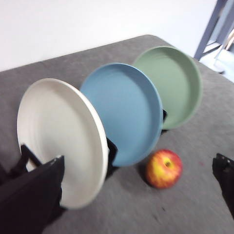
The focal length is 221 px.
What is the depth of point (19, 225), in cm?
9.0
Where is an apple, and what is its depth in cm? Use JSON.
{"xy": [164, 168], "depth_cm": 42.9}
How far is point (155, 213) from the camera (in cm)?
42.5
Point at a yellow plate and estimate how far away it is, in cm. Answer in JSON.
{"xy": [54, 132], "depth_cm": 38.3}
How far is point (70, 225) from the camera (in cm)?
37.7
